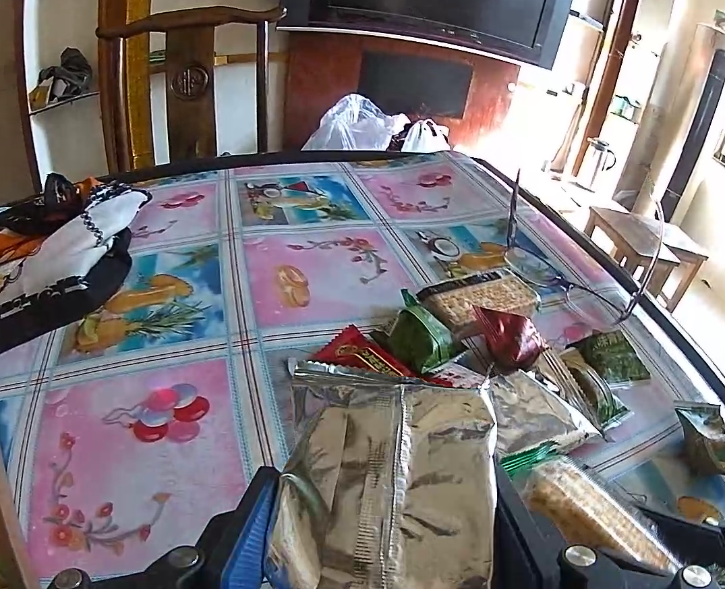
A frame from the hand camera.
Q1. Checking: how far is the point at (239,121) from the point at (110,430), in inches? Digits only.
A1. 57.6

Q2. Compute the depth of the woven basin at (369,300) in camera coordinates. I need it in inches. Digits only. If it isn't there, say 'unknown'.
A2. unknown

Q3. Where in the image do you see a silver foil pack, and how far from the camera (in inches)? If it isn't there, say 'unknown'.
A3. (390,498), 3.7 inches

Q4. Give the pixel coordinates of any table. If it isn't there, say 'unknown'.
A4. (127,471)

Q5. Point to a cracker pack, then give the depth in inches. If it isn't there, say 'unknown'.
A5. (593,513), 4.6 inches

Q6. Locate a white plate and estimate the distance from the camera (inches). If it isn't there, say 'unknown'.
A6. unknown

